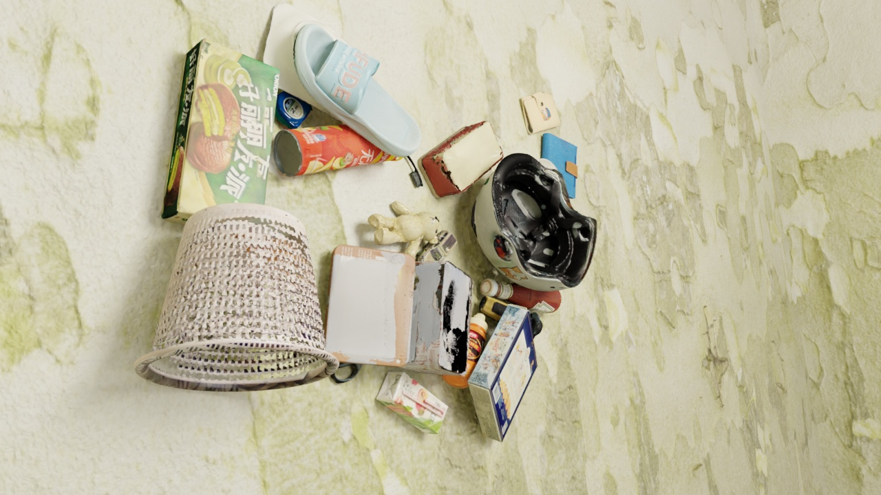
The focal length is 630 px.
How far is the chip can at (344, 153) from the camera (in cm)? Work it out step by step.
Edges: (278, 168), (399, 157)
Actual size across the view ≈ 18.9 cm
Size in the image = √((399 - 278)² + (168 - 157)²) = 121 px
Depth = focal length × actual size / size in the image = 630 × 18.9 / 121 = 98.4 cm
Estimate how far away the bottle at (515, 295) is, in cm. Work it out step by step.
Edges: (479, 289), (560, 304)
Actual size across the view ≈ 16.3 cm
Size in the image = √((560 - 479)² + (304 - 289)²) = 82 px
Depth = focal length × actual size / size in the image = 630 × 16.3 / 82 = 125.2 cm
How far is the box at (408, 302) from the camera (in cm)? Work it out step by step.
Edges: (328, 297), (470, 315)
Actual size across the view ≈ 22.6 cm
Size in the image = √((470 - 328)² + (315 - 297)²) = 143 px
Depth = focal length × actual size / size in the image = 630 × 22.6 / 143 = 99.6 cm
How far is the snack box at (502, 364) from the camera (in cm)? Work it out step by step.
Edges: (530, 314), (479, 424)
Actual size across the view ≈ 22.0 cm
Size in the image = √((530 - 479)² + (424 - 314)²) = 121 px
Depth = focal length × actual size / size in the image = 630 × 22.0 / 121 = 114.5 cm
